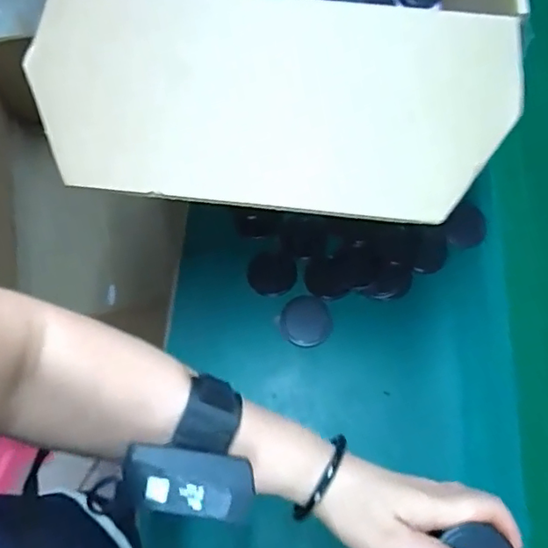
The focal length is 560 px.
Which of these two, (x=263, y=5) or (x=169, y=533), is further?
(x=169, y=533)

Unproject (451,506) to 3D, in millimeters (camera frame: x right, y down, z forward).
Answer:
(110, 144, 347)

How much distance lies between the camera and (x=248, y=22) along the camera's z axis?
446 millimetres

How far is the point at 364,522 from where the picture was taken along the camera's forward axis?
340mm

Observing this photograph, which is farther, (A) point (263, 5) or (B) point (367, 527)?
(A) point (263, 5)

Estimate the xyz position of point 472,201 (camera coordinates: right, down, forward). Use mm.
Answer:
(210, -77, 590)

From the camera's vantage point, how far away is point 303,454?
1.158ft

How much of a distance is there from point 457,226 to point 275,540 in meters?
0.36

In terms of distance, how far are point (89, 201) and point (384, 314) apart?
84.8 centimetres

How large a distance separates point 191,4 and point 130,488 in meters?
0.36

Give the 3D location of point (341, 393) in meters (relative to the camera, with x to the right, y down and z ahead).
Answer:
(0.065, 0.117, 0.543)

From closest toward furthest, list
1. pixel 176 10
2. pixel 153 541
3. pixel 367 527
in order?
pixel 367 527
pixel 176 10
pixel 153 541

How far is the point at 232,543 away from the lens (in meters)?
0.49

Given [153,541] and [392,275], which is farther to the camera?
[392,275]

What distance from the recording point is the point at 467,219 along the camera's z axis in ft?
1.95

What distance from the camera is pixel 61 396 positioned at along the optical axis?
31.1 cm

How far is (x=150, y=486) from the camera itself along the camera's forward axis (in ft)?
0.97

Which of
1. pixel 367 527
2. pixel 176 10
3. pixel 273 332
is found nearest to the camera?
pixel 367 527

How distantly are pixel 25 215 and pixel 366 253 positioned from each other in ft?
2.86

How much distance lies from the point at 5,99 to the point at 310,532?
43.40 inches

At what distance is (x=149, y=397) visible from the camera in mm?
323

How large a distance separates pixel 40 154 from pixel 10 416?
98.7cm

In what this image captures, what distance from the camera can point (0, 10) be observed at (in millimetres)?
1648
